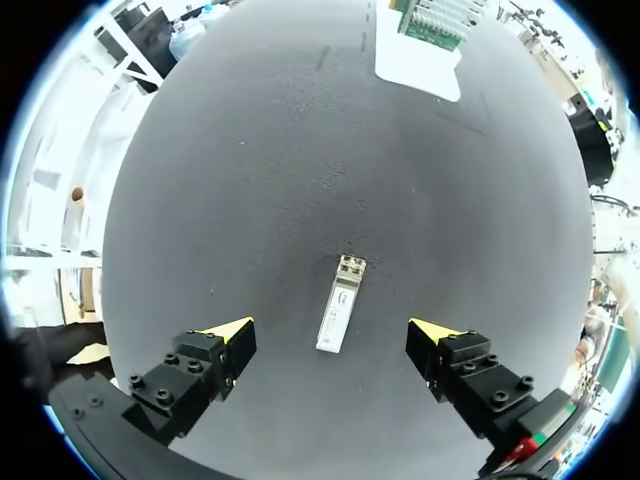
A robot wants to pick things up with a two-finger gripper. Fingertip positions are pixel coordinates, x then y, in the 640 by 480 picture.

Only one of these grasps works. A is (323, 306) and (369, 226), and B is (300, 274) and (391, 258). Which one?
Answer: B

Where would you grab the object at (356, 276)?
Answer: [[307, 297], [369, 311]]

